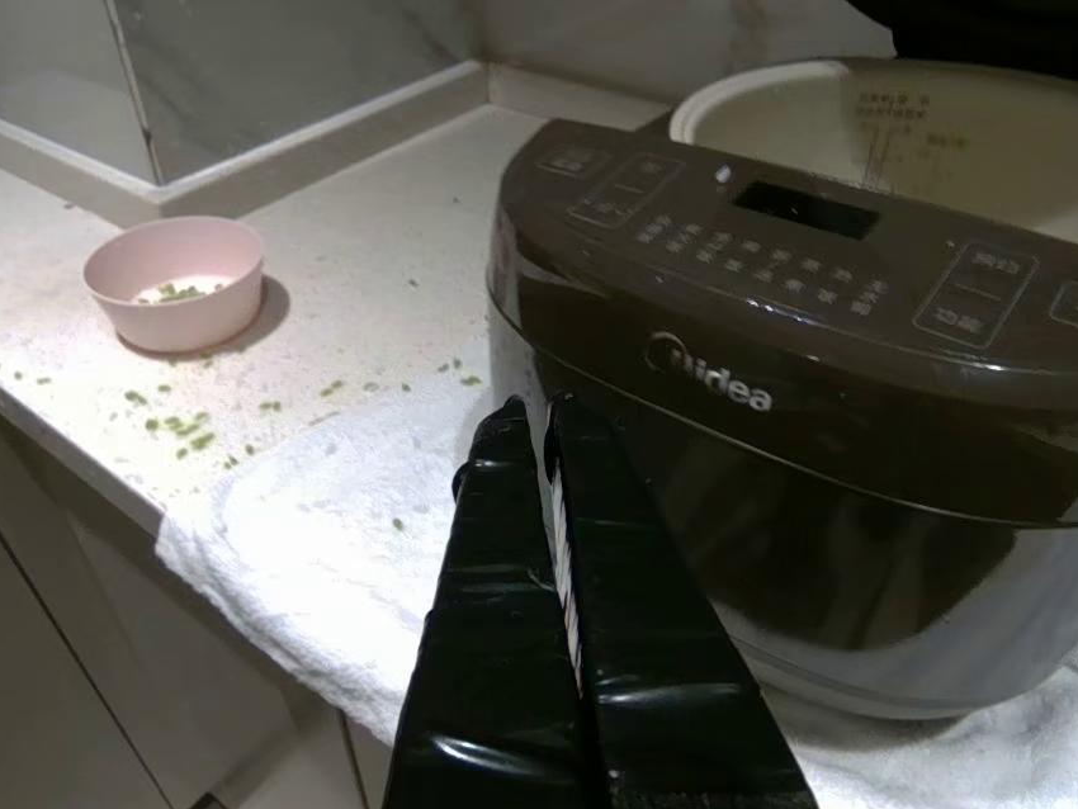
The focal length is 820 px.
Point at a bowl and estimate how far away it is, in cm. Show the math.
Pixel: (175, 274)
Opposite edges: (86, 284), (261, 284)
Size in pixels = 261 - 86 = 175 px
Real size ~ 12.1 cm
Depth = focal length * real size / size in pixels = 820 * 12.1 / 175 = 56.7 cm
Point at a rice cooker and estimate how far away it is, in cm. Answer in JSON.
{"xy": [903, 293], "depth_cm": 21.7}
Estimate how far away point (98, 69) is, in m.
0.591
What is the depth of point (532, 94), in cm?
82.7
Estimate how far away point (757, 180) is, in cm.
26.2
